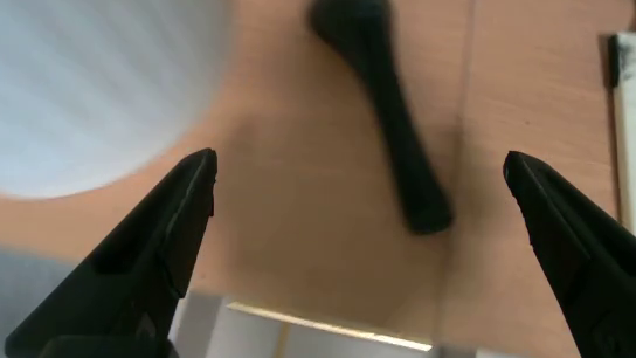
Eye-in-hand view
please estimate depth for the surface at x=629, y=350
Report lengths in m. about 0.071m
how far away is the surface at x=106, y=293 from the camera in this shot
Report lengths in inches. about 2.8in
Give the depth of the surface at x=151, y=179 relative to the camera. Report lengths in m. about 0.211m
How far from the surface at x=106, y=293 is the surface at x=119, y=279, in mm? about 4mm
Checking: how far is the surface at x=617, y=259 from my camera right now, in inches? about 3.2in
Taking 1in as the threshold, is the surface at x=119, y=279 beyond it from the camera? yes
